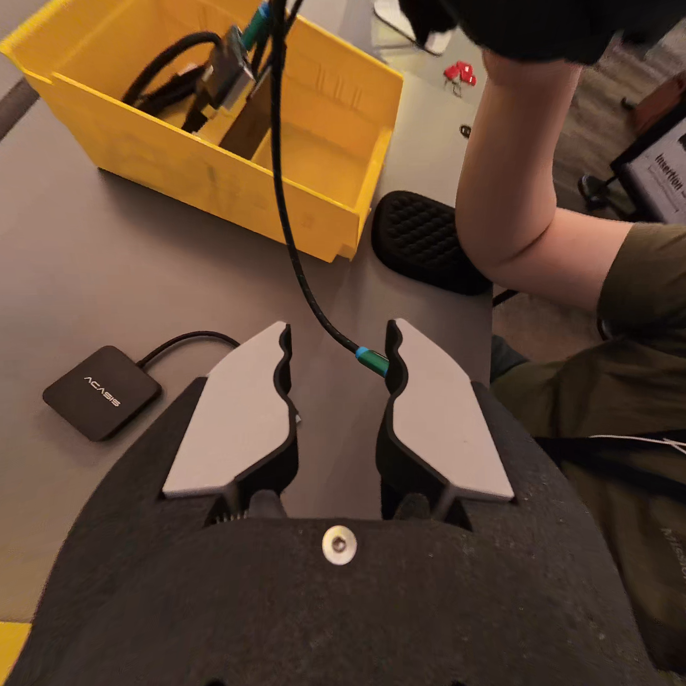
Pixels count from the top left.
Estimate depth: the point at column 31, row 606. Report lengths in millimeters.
It's 200 millimeters away.
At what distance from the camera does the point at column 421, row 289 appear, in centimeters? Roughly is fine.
The depth is 38 centimeters.
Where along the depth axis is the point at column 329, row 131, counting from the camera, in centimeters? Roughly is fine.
I'd estimate 39 centimeters.
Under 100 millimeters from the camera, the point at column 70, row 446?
Nope.
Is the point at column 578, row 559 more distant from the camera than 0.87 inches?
Yep.
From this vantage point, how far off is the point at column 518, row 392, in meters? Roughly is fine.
0.44 meters or so.
